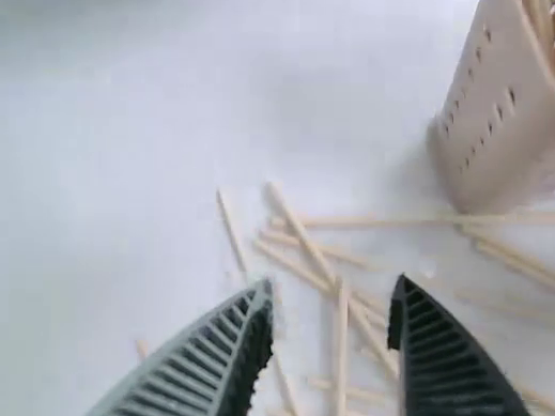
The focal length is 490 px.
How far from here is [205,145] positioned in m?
0.286

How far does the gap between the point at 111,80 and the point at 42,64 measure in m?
0.046

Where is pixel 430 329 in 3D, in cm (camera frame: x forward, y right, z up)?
(10.2, 3.2, -2.5)

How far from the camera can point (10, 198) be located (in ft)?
0.979

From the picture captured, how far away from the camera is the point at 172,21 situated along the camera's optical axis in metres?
0.296

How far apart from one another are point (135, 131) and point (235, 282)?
0.109 metres

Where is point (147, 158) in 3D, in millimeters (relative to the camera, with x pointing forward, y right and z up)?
(290, -77, 29)

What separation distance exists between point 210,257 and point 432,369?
0.658 feet

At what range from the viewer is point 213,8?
29.4cm

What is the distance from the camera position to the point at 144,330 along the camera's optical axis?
0.280m

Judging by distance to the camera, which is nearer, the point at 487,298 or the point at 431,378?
the point at 431,378

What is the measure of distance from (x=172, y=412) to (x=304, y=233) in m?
0.192

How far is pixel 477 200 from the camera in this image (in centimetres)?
25.3

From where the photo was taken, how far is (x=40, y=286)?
0.954 feet

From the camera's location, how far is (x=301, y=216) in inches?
10.76

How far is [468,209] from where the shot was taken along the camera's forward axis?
0.260 metres

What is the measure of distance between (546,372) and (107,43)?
1.019 ft

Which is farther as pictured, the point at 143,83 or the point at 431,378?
the point at 143,83

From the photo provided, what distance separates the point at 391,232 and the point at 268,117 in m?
0.097

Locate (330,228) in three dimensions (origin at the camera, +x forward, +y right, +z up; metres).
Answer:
(0.270, 0.030, -0.011)

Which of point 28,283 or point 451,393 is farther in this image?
point 28,283
